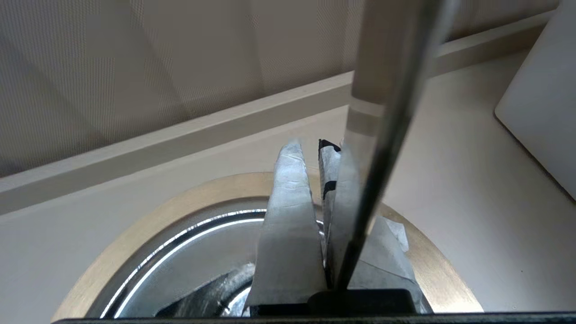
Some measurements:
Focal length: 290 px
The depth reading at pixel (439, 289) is 193mm.
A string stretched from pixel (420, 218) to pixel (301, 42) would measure 180mm.
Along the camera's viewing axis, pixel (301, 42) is 258mm out.
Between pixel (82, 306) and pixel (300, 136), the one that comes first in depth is pixel (82, 306).
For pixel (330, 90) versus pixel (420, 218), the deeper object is pixel (330, 90).
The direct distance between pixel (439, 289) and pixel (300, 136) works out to 168mm.
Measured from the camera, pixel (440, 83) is 311mm away.
